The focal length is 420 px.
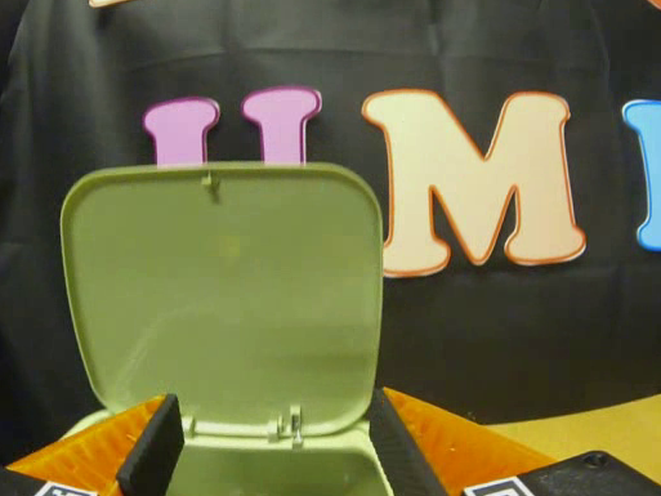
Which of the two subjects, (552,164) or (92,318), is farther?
(552,164)

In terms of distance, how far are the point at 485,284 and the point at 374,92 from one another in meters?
0.36

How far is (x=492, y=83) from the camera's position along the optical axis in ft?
1.82

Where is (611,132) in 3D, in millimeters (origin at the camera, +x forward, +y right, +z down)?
(542, 476, -199)

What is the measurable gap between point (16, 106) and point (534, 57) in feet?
3.10

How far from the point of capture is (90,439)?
0.318 ft

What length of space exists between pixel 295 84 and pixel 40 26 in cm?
57.6

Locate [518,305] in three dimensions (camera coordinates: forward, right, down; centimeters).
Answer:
(59.1, 29.5, 10.7)

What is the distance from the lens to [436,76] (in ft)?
1.84

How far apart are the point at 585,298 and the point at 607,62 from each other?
0.46 m

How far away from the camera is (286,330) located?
0.771ft

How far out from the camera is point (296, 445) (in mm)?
239

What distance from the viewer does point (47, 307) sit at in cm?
66.0

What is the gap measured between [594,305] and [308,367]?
0.57 metres

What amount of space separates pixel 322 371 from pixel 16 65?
2.749ft

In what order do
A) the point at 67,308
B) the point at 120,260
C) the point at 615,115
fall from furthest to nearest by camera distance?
1. the point at 67,308
2. the point at 615,115
3. the point at 120,260

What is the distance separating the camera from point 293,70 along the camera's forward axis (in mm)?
563

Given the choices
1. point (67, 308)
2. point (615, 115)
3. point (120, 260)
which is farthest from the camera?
point (67, 308)

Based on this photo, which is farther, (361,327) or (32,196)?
(32,196)

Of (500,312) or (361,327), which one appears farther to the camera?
(500,312)

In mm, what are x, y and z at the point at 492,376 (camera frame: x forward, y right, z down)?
(615, 271, 243)

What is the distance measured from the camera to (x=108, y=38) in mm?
574

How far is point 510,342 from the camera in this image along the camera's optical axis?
0.60 m
